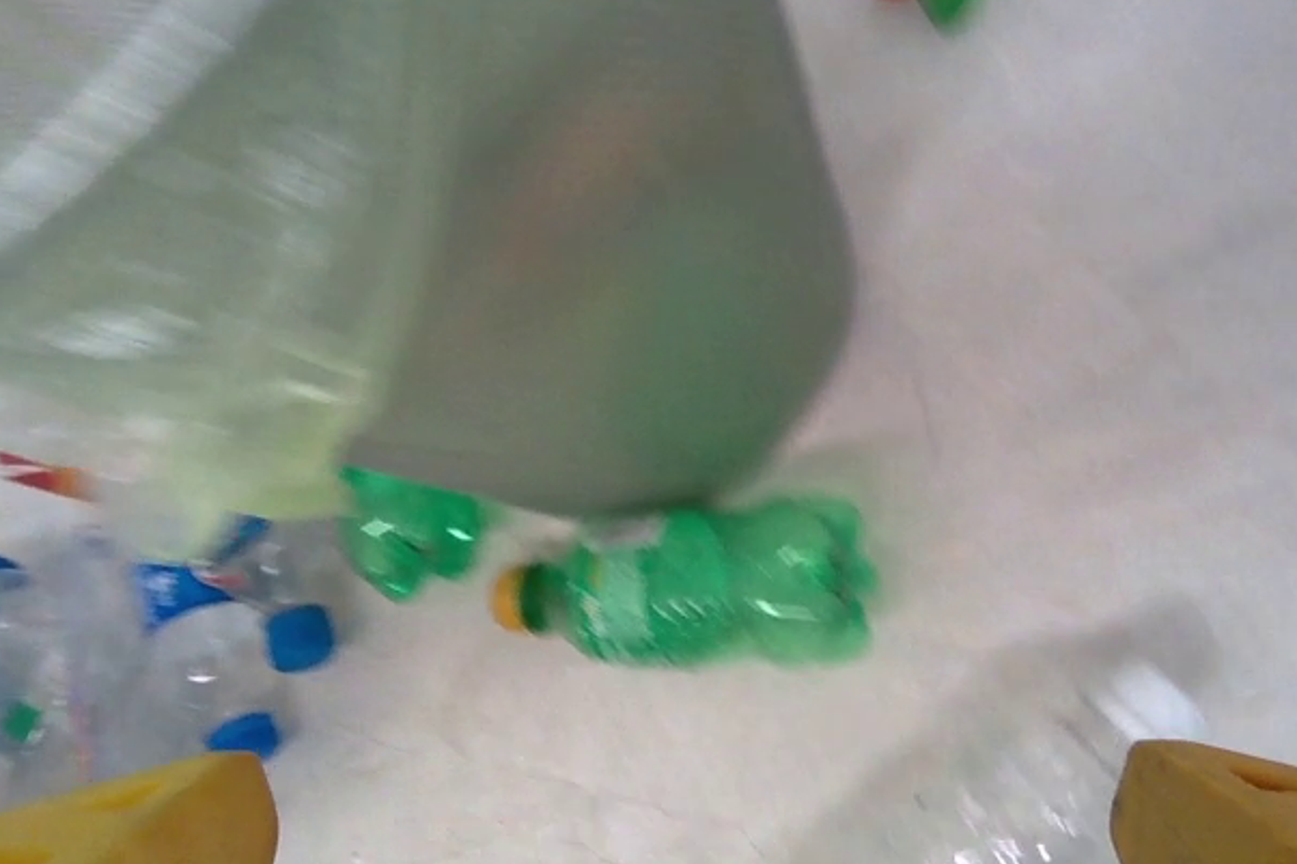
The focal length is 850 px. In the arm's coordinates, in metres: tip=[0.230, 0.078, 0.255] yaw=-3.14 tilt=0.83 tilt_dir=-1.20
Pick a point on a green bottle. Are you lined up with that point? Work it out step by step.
Green bottle: at (690, 589)
Spot straight below the gripper: (936, 753)
Error right in the picture ~ -0.074 m
Error up in the picture ~ 0.057 m
Picture right, in the arm's axes = (cos(yaw), sin(yaw)) = (cos(-3.14), sin(-3.14)) = (-1.000, -0.002)
Picture up, in the arm's axes = (-sin(yaw), cos(yaw)) = (0.002, -1.000)
Move = error right * picture right + error up * picture up = -0.074 * (-1.000, -0.002) + 0.057 * (0.002, -1.000) = (0.074, -0.057) m
New position = tip + move = (0.230, 0.078) + (0.074, -0.057) = (0.304, 0.021) m
Length of the move = sqrt(0.074**2 + (-0.057)**2) = 0.093 m
Lined up (within 0.02 m)? 0.093 >= 0.02, so no
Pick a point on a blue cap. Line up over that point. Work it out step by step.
Blue cap: at (302, 638)
Spot straight below the gripper: (936, 753)
Error right in the picture ~ -0.277 m
Error up in the picture ~ 0.050 m
Picture right, in the arm's axes = (cos(yaw), sin(yaw)) = (cos(-3.14), sin(-3.14)) = (-1.000, -0.002)
Picture up, in the arm's axes = (-sin(yaw), cos(yaw)) = (0.002, -1.000)
Move = error right * picture right + error up * picture up = -0.277 * (-1.000, -0.002) + 0.050 * (0.002, -1.000) = (0.277, -0.049) m
New position = tip + move = (0.230, 0.078) + (0.277, -0.049) = (0.507, 0.029) m
Length of the move = sqrt(0.277**2 + (-0.049)**2) = 0.281 m
Lined up already (within 0.02 m)? 0.281 >= 0.02, so no
